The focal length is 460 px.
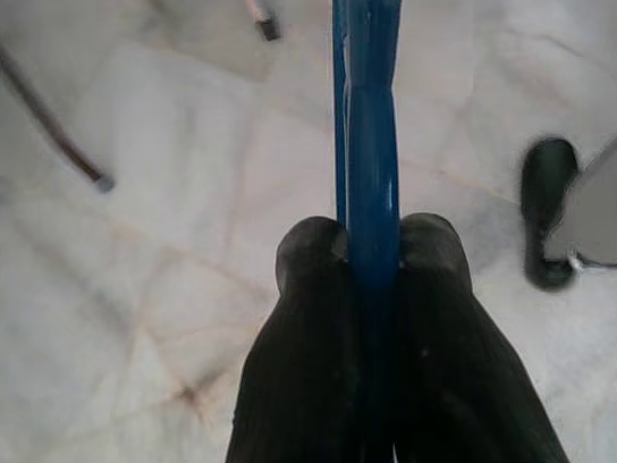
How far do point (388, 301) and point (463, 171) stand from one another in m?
0.552

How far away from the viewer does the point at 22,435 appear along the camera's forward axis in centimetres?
83.9

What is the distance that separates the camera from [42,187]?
81.0 cm

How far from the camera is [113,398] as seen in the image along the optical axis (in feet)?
2.510

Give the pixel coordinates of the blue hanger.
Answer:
(370, 121)

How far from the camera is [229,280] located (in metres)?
0.686

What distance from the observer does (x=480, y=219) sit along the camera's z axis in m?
0.579

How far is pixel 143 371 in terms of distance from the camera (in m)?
0.742

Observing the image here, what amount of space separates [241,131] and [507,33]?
1.247ft

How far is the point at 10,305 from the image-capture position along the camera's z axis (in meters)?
0.843

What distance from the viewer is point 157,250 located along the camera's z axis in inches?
28.39

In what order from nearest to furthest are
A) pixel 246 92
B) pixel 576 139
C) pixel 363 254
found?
pixel 363 254 → pixel 576 139 → pixel 246 92

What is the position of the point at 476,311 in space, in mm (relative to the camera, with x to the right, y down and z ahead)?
(25, 12, 67)

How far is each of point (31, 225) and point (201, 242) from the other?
0.354 metres

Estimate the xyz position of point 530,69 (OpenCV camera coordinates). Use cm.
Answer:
(27.8, -20.2, 54.8)

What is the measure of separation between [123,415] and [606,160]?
2.531 ft

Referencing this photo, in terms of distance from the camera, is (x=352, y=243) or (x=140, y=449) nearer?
(x=352, y=243)

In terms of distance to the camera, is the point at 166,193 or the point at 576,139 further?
the point at 166,193
